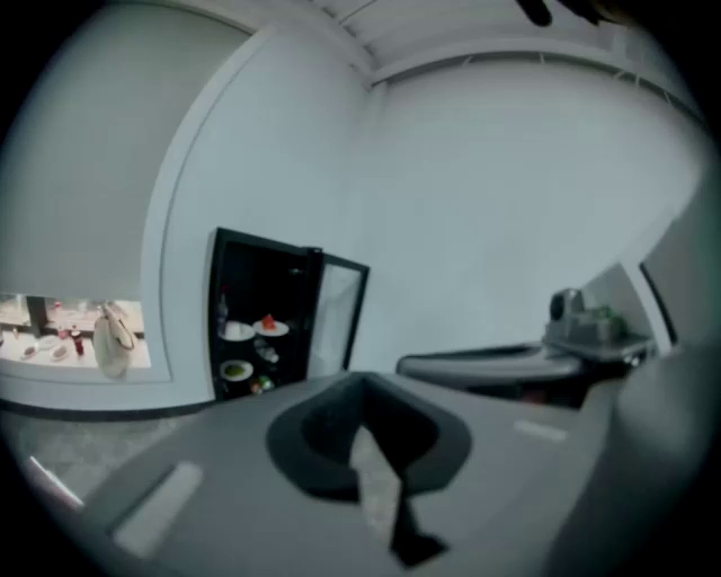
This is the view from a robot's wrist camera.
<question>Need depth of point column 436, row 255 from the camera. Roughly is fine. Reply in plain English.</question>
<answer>The distance between the lens and point column 436, row 255 is 778 mm.</answer>
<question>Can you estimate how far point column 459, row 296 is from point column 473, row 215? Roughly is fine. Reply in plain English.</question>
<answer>A straight line from point column 473, row 215 to point column 459, row 296 would be 390 mm long.</answer>
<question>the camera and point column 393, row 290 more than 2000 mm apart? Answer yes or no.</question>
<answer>No</answer>
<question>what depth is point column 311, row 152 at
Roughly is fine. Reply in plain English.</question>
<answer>From the lens, point column 311, row 152 is about 865 mm away.</answer>
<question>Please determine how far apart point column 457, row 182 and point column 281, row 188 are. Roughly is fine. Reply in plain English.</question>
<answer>From point column 457, row 182 to point column 281, row 188 it is 937 mm.</answer>
